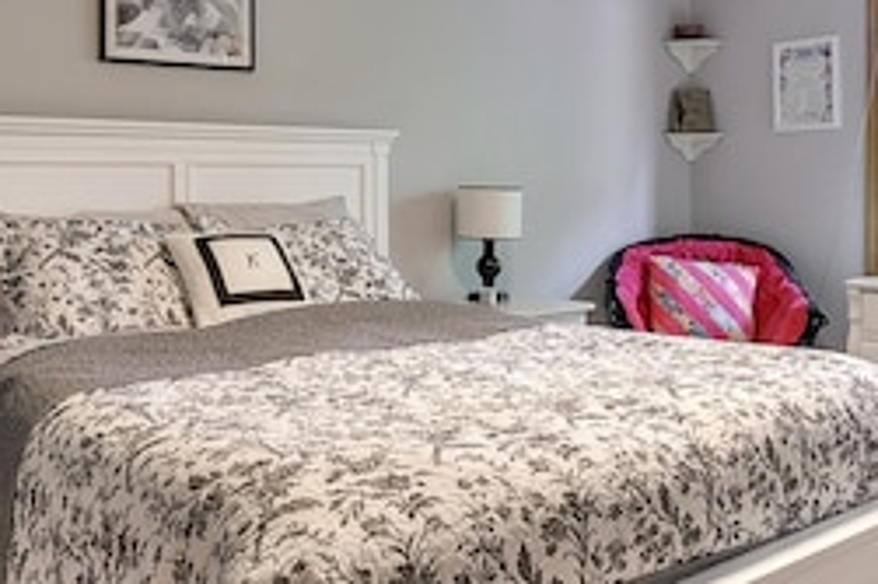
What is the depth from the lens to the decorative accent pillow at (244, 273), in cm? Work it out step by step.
Opposite edges: (165, 241), (306, 302)
True span parallel to the image plane ≈ 43.5 cm
Span in pixels = √((306 - 165)² + (302 - 241)²) = 154 px
Focal length ≈ 1040 px
Distance = focal length · true span / span in pixels = 1040 · 43.5 / 154 = 293.8 cm
